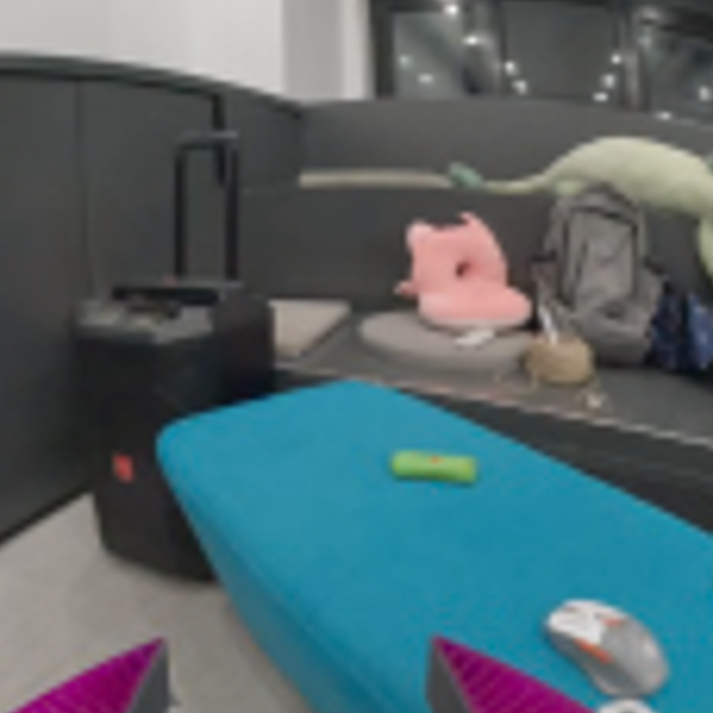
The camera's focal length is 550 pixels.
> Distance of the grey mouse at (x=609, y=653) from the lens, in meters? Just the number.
0.364
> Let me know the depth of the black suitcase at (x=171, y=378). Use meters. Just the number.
0.900
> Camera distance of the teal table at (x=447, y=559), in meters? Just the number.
0.539
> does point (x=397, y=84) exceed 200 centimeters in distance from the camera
Yep
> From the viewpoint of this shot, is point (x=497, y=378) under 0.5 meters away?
Nope
